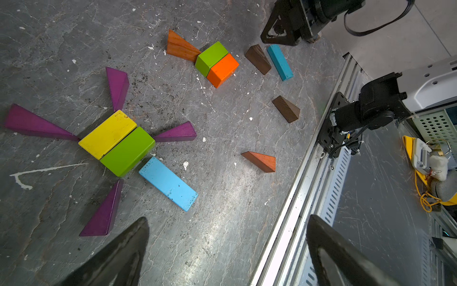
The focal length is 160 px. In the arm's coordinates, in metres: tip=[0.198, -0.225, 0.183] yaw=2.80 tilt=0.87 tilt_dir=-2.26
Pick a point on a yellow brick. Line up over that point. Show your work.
Yellow brick: pixel (107, 135)
Going straight down, the gripper lands at: (187, 208)
Offset right in the image ≈ -0.110 m
Offset up in the image ≈ 0.084 m
Image right, in the arm's axes = (cos(yaw), sin(yaw)) = (cos(2.80), sin(2.80)) = (-0.942, 0.335)
Image up, in the arm's axes = (-sin(yaw), cos(yaw)) = (-0.335, -0.942)
Move = offset right × image right + offset up × image up = -0.110 × (-0.942, 0.335) + 0.084 × (-0.335, -0.942) = (0.075, -0.116) m
Goal = tip + move = (0.198, -0.225) + (0.075, -0.116) = (0.273, -0.341) m
Distance to move = √(0.075² + (-0.116)²) = 0.138 m
Lined up to begin with (within 0.02 m)? 0.138 ≥ 0.02, so no
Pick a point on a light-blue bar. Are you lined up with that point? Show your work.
Light-blue bar: pixel (154, 171)
Going straight down, the gripper lands at: (187, 208)
Offset right in the image ≈ -0.050 m
Offset up in the image ≈ 0.048 m
Image right, in the arm's axes = (cos(yaw), sin(yaw)) = (cos(2.80), sin(2.80)) = (-0.942, 0.335)
Image up, in the arm's axes = (-sin(yaw), cos(yaw)) = (-0.335, -0.942)
Move = offset right × image right + offset up × image up = -0.050 × (-0.942, 0.335) + 0.048 × (-0.335, -0.942) = (0.031, -0.062) m
Goal = tip + move = (0.198, -0.225) + (0.031, -0.062) = (0.229, -0.287) m
Distance to move = √(0.031² + (-0.062)²) = 0.069 m
Lined up (within 0.02 m)? 0.069 ≥ 0.02, so no
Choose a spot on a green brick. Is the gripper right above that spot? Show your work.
Green brick: pixel (124, 156)
Going straight down, the gripper lands at: (187, 208)
Offset right in the image ≈ -0.087 m
Offset up in the image ≈ 0.062 m
Image right, in the arm's axes = (cos(yaw), sin(yaw)) = (cos(2.80), sin(2.80)) = (-0.942, 0.335)
Image up, in the arm's axes = (-sin(yaw), cos(yaw)) = (-0.335, -0.942)
Move = offset right × image right + offset up × image up = -0.087 × (-0.942, 0.335) + 0.062 × (-0.335, -0.942) = (0.061, -0.088) m
Goal = tip + move = (0.198, -0.225) + (0.061, -0.088) = (0.259, -0.313) m
Distance to move = √(0.061² + (-0.088)²) = 0.107 m
Lined up (within 0.02 m)? 0.107 ≥ 0.02, so no
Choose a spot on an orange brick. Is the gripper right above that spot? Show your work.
Orange brick: pixel (222, 69)
Going straight down, the gripper lands at: (187, 208)
Offset right in the image ≈ 0.045 m
Offset up in the image ≈ 0.226 m
Image right, in the arm's axes = (cos(yaw), sin(yaw)) = (cos(2.80), sin(2.80)) = (-0.942, 0.335)
Image up, in the arm's axes = (-sin(yaw), cos(yaw)) = (-0.335, -0.942)
Move = offset right × image right + offset up × image up = 0.045 × (-0.942, 0.335) + 0.226 × (-0.335, -0.942) = (-0.118, -0.198) m
Goal = tip + move = (0.198, -0.225) + (-0.118, -0.198) = (0.080, -0.423) m
Distance to move = √((-0.118)² + (-0.198)²) = 0.230 m
Lined up (within 0.02 m)? 0.230 ≥ 0.02, so no
